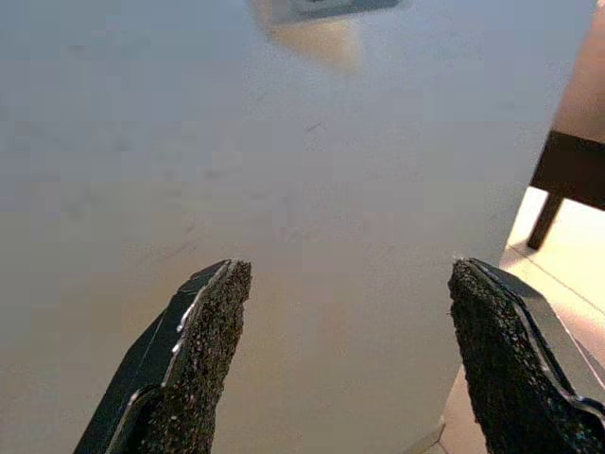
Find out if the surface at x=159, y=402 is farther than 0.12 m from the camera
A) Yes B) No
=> B
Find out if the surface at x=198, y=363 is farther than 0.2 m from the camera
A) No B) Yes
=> A
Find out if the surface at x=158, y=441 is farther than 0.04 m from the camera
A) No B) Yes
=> B
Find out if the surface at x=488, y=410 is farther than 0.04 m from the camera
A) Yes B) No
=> A
